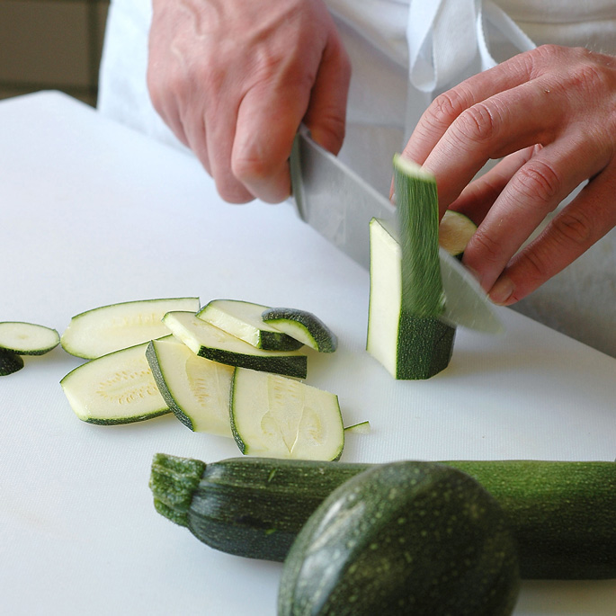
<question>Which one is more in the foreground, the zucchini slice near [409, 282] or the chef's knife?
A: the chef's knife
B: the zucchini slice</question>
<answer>B: the zucchini slice</answer>
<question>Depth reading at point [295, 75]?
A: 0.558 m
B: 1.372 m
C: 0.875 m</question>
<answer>A: 0.558 m</answer>
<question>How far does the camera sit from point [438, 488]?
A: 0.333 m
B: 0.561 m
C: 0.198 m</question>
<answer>A: 0.333 m</answer>
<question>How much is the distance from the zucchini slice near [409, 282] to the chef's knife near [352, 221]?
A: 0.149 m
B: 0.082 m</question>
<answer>B: 0.082 m</answer>
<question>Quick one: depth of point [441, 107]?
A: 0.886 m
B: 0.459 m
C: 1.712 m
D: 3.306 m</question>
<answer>B: 0.459 m</answer>
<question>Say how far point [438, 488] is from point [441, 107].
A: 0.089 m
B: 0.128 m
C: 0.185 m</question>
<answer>C: 0.185 m</answer>
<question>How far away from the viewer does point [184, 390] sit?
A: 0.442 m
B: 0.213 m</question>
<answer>A: 0.442 m</answer>
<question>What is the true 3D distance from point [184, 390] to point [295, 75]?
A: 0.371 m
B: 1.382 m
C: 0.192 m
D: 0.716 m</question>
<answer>C: 0.192 m</answer>
